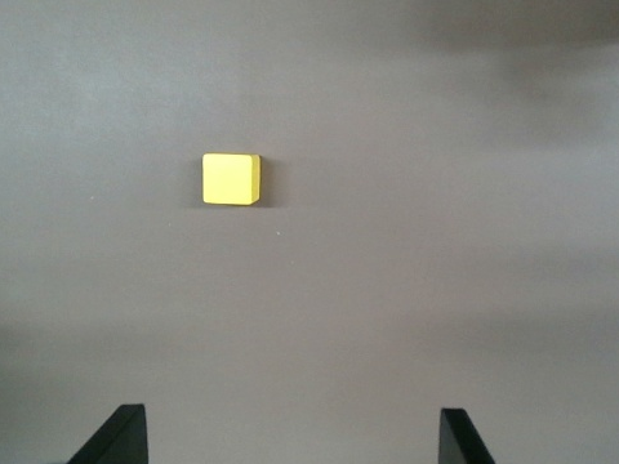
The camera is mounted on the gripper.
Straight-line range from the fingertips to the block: 364 mm.
